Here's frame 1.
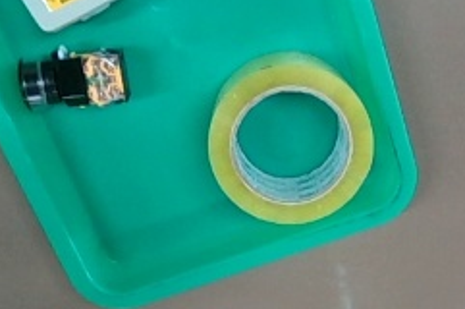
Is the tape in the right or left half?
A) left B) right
B) right
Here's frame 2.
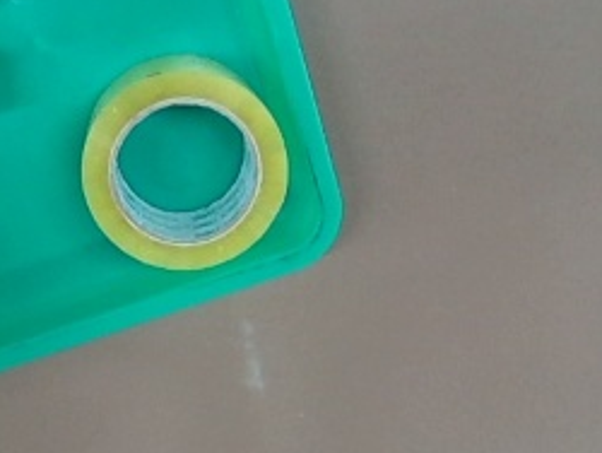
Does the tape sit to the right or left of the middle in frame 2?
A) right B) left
B) left
